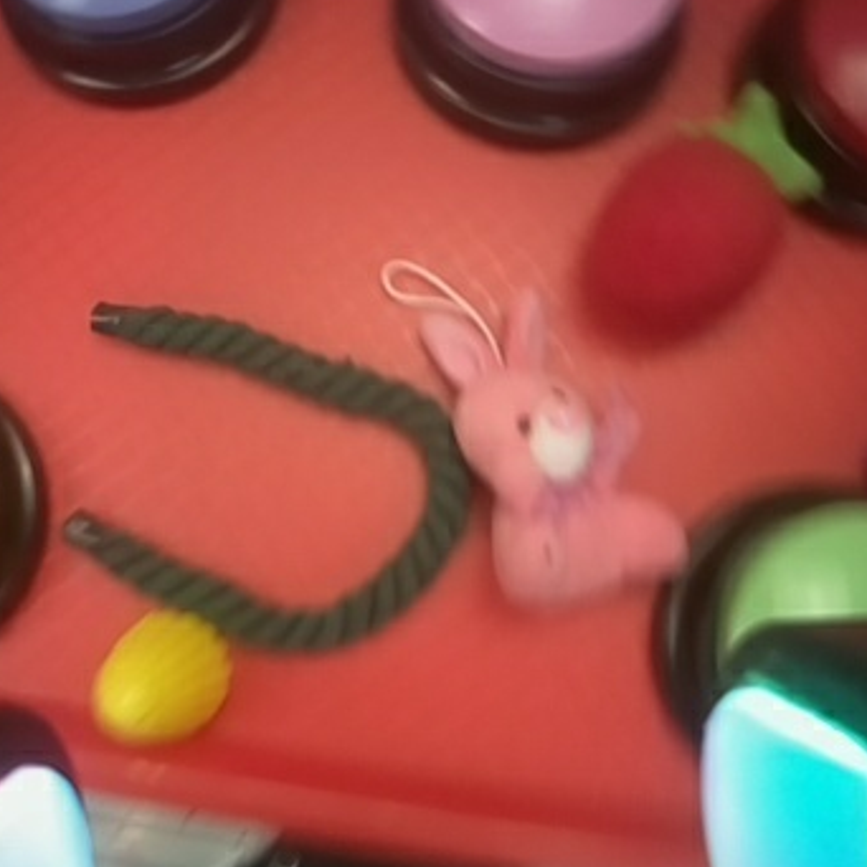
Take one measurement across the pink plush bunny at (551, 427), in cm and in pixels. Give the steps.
Physical size ~ 8.2 cm
Edges: (514, 308), (603, 594)
Size in the image = sqrt((603 - 514)**2 + (594 - 308)**2) = 300 px
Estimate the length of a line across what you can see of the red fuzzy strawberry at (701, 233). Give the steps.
Physical size ~ 4.2 cm
Edges: (650, 153), (740, 294)
Size in the image = sqrt((740 - 650)**2 + (294 - 153)**2) = 167 px
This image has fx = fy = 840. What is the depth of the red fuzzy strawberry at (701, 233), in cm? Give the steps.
Depth = focal length * physical size / size in the image = 840 * 4.2 / 167 = 21.1 cm
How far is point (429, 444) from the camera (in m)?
0.23
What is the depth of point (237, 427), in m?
0.23
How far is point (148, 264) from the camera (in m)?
0.24
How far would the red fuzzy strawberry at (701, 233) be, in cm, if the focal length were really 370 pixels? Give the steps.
Depth = focal length * physical size / size in the image = 370 * 4.2 / 167 = 9.3 cm
